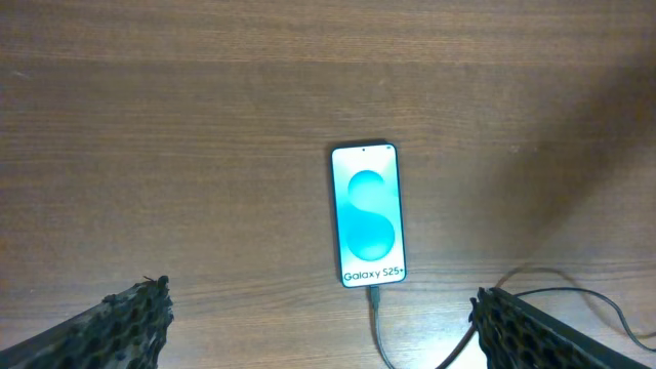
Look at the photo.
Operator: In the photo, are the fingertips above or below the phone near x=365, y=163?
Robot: Below
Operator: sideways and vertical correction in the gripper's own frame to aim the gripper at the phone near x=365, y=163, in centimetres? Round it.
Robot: Right by 4 cm, then down by 7 cm
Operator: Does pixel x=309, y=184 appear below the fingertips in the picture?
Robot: No
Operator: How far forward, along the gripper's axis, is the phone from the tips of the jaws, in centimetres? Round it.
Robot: Approximately 28 cm
